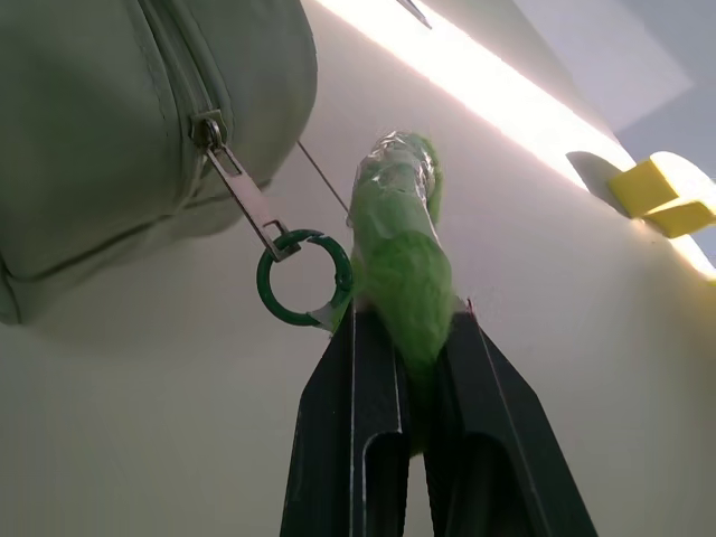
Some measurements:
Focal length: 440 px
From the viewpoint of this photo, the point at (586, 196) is 47.3 centimeters away.
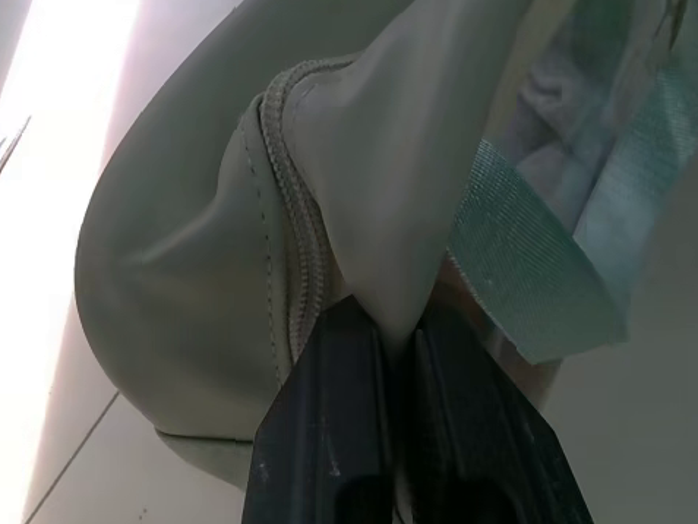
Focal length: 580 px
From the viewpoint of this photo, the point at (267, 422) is 6.6 centimeters away.
